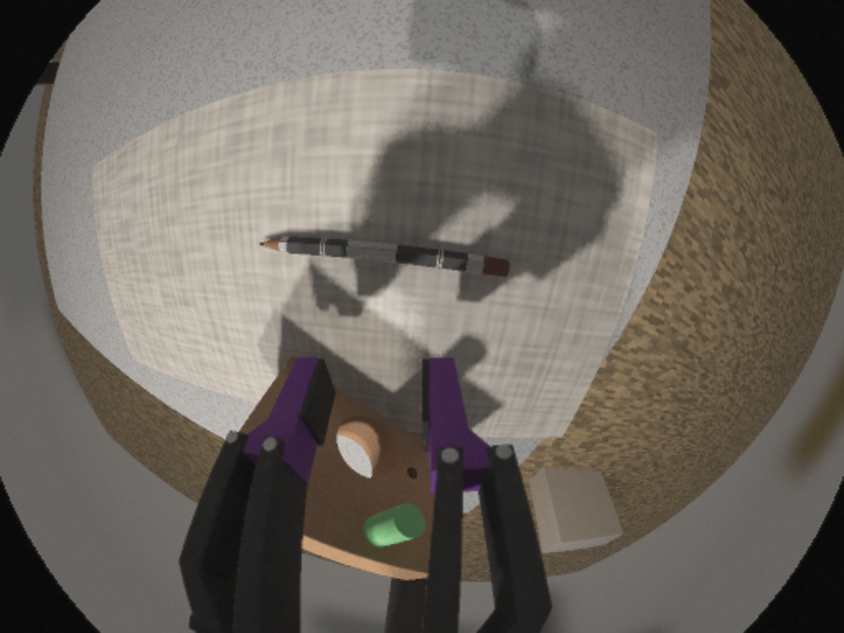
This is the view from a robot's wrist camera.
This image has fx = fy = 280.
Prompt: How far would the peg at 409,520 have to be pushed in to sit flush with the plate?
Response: 27 mm.

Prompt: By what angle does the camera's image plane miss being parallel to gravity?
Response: 63 deg.

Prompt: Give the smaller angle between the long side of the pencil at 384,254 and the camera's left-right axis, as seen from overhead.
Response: 6 deg.

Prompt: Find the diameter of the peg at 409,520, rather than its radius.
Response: 18 mm.

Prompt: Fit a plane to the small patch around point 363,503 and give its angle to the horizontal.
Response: 90 deg.

